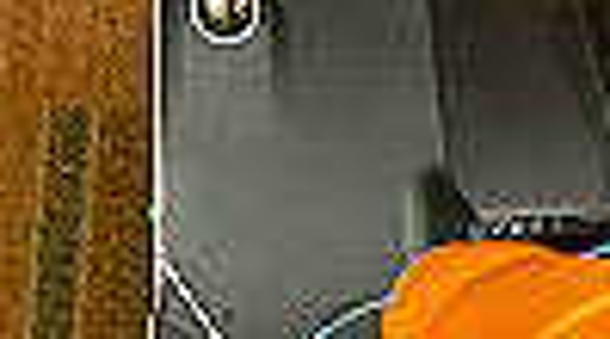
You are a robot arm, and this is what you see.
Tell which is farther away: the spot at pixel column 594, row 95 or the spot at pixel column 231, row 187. spot at pixel column 594, row 95
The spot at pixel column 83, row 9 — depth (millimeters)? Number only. 691
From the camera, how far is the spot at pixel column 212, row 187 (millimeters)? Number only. 424
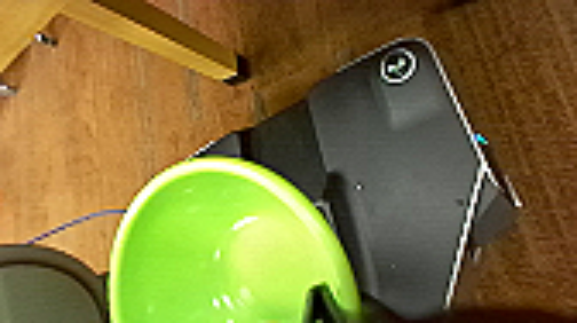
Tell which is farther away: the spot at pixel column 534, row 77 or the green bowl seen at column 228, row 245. spot at pixel column 534, row 77
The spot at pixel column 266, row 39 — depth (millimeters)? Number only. 997
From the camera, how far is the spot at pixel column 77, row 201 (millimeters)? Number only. 1675
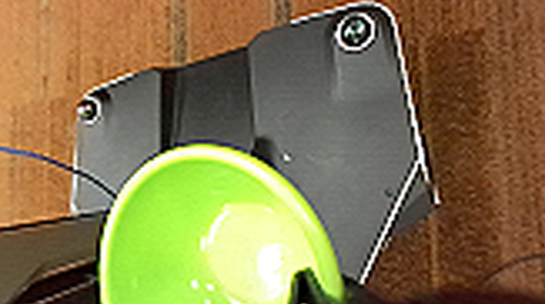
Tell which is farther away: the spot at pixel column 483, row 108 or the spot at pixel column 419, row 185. spot at pixel column 483, row 108
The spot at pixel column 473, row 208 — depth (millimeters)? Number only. 601
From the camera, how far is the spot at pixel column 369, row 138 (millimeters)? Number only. 403
